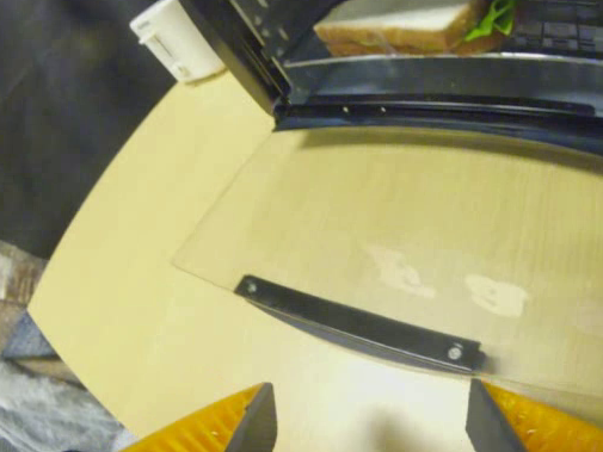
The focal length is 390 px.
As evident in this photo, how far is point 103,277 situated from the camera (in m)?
0.406

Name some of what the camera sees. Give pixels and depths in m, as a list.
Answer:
- sandwich (414, 14): 0.178 m
- round wooden table (176, 268): 0.338 m
- white box (176, 36): 0.460 m

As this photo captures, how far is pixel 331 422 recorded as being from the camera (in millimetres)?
204

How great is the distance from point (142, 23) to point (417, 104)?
437 mm

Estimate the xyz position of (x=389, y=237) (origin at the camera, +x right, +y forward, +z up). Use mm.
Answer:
(56, 243, -9)

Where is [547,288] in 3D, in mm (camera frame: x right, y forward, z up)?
(130, 177, -38)

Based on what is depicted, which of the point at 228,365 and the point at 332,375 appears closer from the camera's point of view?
the point at 332,375

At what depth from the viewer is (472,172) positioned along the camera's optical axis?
23.5cm

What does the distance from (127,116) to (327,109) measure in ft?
2.251

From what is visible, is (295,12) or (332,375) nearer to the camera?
(332,375)

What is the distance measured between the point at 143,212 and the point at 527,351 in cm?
39.3

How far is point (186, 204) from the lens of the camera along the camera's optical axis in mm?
375

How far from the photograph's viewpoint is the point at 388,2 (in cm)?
20.1

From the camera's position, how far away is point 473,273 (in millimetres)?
203

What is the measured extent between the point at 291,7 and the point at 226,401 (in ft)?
0.996

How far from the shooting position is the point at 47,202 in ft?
2.435

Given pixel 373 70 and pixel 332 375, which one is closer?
pixel 332 375

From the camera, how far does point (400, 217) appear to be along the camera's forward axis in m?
0.246
